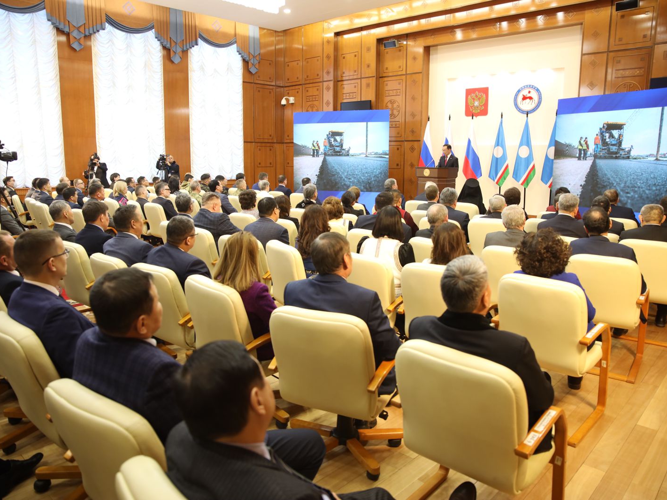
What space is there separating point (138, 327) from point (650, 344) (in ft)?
14.2

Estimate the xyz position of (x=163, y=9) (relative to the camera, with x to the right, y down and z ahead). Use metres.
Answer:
(-4.42, -6.26, 12.46)

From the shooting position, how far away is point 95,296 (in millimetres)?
1645

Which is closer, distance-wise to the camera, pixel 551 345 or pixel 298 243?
pixel 551 345

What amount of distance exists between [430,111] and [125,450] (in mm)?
11790

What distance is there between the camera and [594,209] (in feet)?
12.1

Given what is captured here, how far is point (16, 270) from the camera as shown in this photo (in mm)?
3456

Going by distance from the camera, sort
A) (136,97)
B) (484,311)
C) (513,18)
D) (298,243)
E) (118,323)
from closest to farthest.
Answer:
(118,323), (484,311), (298,243), (513,18), (136,97)

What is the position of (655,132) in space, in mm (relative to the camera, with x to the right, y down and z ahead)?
(5195, -1893, 7707)

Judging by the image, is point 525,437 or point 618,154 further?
point 618,154

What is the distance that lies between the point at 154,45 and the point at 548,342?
42.1 feet

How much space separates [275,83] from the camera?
49.0 feet

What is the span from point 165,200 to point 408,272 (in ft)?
16.0

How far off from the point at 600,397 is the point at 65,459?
3.23 metres

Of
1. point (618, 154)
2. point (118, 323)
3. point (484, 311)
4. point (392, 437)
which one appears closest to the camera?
point (118, 323)

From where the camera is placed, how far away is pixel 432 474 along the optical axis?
2.46m

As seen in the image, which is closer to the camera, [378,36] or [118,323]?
[118,323]

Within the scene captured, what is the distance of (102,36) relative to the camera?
1164 centimetres

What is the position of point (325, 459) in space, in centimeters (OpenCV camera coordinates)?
(-5, 116, 264)

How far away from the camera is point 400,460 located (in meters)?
2.59

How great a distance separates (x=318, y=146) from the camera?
42.4ft

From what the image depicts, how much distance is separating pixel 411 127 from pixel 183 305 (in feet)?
32.9

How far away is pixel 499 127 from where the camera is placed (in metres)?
10.7
